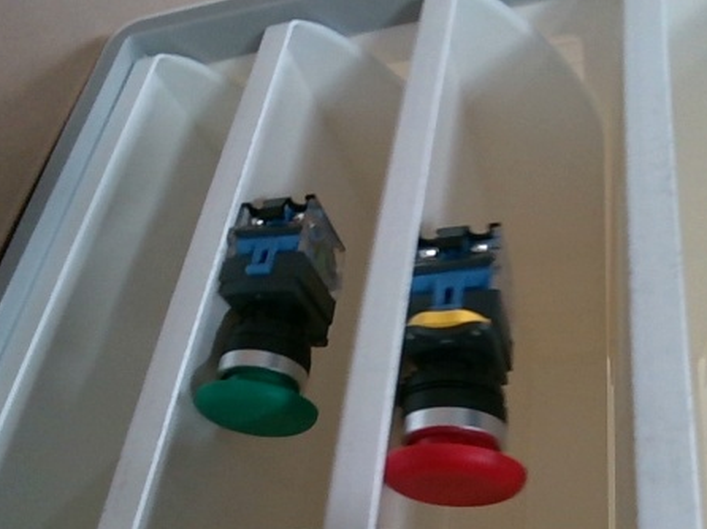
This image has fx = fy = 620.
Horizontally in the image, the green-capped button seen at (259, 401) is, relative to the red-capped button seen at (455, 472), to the left.
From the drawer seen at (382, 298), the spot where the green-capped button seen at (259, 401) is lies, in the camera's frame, 4 cm to the left, 3 cm down and 1 cm forward.
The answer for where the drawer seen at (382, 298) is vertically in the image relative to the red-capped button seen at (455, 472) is up.
